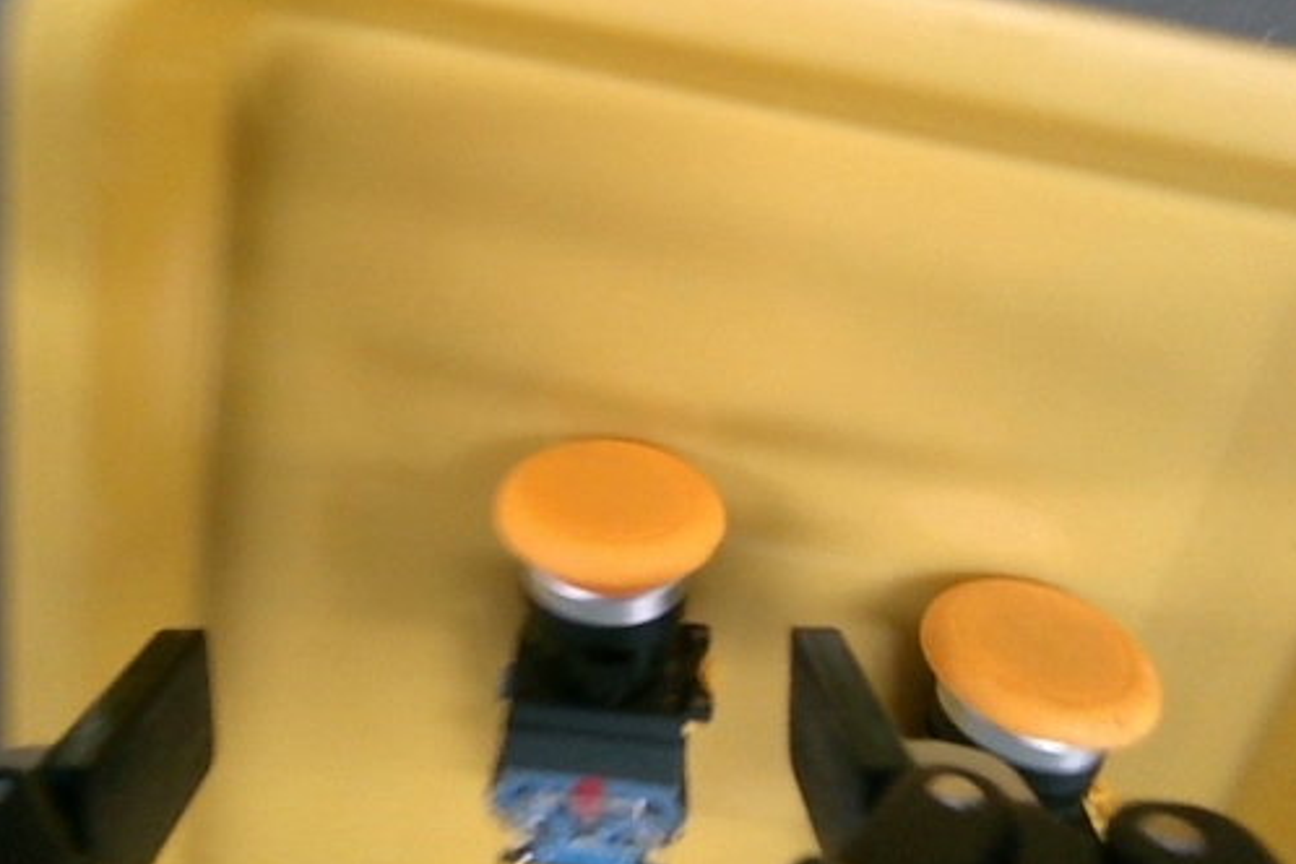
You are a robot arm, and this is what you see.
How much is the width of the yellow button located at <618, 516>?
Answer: About 3.8 centimetres, judging by the image.
